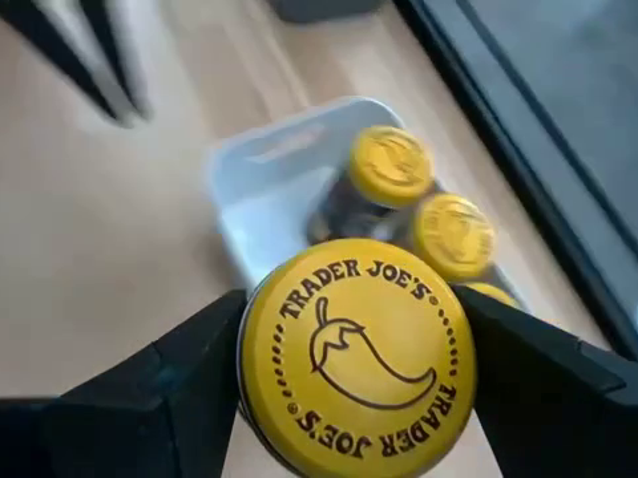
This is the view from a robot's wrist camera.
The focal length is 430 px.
Taking the spot at (443, 258) as the reference, the spot at (521, 286) is farther away by 0.144 metres.
The lid seen at (267, 397) and the spot at (35, 71) sit about 0.359 metres from each other.
Looking through the camera, the lid seen at (267, 397) is about 0.077 metres away.
Between the spot at (35, 71) and the spot at (71, 379), the more distant from the lens is the spot at (35, 71).
The depth of the spot at (133, 276) is 0.288 metres.
